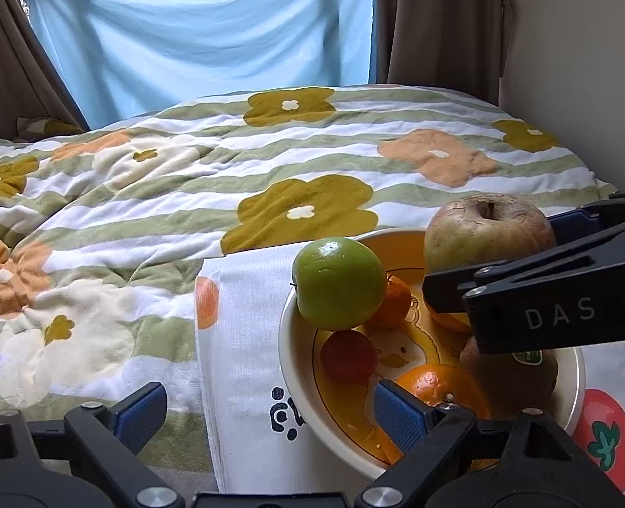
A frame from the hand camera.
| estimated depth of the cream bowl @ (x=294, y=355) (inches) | 8 |
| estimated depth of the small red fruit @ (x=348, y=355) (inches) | 8 |
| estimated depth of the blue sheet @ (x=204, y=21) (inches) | 47 |
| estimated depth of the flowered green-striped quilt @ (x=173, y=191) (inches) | 30 |
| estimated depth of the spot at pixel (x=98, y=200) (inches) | 30 |
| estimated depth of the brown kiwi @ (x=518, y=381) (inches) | 7 |
